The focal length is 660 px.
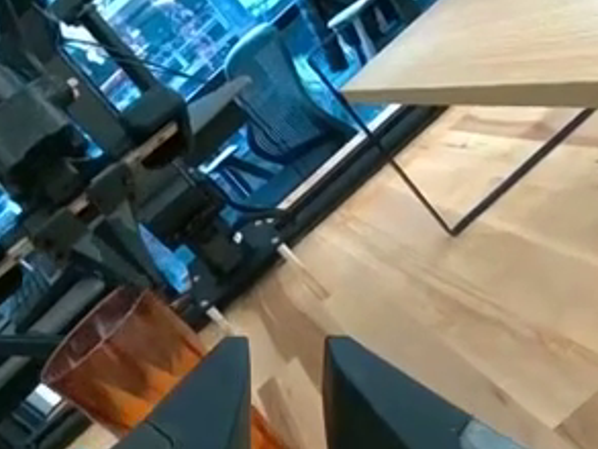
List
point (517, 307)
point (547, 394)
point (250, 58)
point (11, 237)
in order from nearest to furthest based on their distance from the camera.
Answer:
point (547, 394) → point (11, 237) → point (517, 307) → point (250, 58)

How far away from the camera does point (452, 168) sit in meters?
0.649

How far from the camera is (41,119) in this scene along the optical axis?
1.239 feet

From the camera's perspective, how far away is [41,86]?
1.285 ft

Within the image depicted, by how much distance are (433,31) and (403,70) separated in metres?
0.040

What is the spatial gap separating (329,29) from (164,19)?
0.886m

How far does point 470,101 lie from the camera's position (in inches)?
12.59

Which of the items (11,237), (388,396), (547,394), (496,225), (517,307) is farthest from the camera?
(496,225)

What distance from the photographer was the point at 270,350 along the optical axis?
0.597 meters

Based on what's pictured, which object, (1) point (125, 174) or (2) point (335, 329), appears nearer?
(1) point (125, 174)

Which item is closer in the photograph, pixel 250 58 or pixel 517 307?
pixel 517 307

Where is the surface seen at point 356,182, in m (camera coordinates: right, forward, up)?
(0.065, 0.793, 0.048)

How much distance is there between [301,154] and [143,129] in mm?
2649

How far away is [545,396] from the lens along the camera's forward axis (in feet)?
1.133

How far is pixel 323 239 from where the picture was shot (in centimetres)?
73.0

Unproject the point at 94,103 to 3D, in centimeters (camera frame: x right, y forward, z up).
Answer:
(-12.9, 41.1, 7.6)

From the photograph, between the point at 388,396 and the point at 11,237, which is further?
the point at 11,237

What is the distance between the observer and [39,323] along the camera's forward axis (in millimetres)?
1158

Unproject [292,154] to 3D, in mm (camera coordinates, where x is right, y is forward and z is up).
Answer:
(-34, 3047, 317)

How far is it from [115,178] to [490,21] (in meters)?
0.230

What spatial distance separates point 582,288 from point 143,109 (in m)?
0.284

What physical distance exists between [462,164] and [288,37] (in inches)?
124.46

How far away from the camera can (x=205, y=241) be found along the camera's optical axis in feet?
2.511
